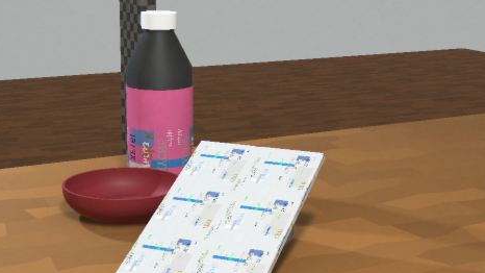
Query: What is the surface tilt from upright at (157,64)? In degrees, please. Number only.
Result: 28
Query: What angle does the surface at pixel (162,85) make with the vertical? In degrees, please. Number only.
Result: 0
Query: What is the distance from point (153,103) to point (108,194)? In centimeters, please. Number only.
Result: 8.5
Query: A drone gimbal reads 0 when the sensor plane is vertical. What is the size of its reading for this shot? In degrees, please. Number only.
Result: 13
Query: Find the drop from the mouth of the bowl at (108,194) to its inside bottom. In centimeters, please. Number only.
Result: 2.0
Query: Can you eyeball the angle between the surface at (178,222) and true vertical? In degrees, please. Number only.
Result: 66
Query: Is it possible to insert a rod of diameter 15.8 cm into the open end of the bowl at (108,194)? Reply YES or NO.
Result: NO
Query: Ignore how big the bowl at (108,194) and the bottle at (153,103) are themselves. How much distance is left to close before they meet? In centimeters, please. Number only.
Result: 0.7
